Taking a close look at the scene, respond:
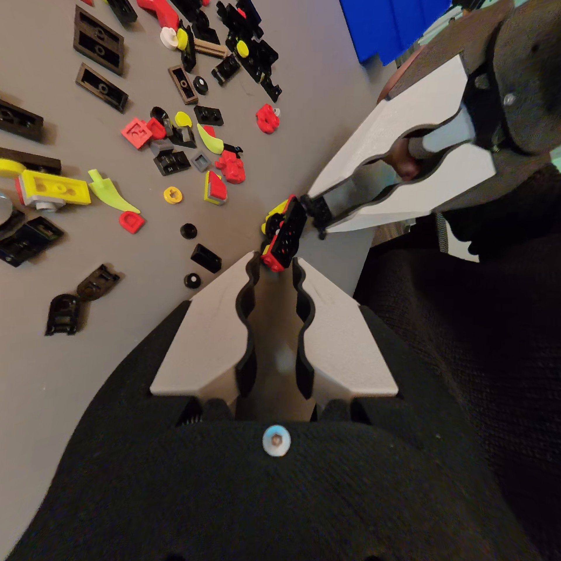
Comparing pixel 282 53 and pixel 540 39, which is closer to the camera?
pixel 540 39

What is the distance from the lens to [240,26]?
15.2 centimetres

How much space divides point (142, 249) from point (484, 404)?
0.693 feet

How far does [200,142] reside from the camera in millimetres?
131

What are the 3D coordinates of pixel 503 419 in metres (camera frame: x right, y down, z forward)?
(0.128, 0.080, 0.135)

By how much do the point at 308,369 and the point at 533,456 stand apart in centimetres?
14.5

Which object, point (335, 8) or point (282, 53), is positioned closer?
point (282, 53)

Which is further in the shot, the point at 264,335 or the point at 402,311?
the point at 402,311

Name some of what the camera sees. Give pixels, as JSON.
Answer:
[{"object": "tabletop", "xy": [91, 394]}]

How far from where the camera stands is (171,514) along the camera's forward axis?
4.1cm

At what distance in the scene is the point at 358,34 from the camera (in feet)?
0.98

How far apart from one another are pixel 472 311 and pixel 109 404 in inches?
8.91

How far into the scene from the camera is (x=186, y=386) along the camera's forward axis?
0.212 ft

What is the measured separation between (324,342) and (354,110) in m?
0.33

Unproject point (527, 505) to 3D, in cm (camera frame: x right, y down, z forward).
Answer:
(12.8, 11.7, 12.2)

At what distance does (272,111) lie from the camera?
0.17 meters

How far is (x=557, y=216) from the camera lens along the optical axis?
0.715 ft

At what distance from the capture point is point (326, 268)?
219 mm
